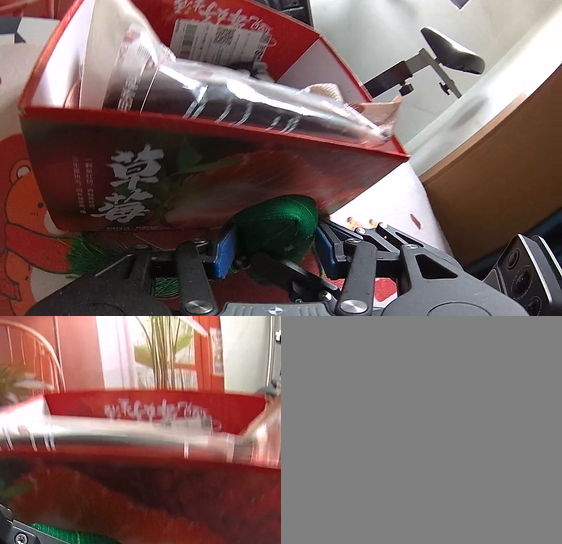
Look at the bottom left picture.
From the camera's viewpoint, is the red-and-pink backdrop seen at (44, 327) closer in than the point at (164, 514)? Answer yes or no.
No.
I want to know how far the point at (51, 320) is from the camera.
Close to 72.3cm.
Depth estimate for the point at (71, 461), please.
I'd say 16.5cm.
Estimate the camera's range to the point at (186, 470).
Somewhere near 15.0cm.
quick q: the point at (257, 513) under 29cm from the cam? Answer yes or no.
Yes.
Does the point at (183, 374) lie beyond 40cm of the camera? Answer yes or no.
Yes.
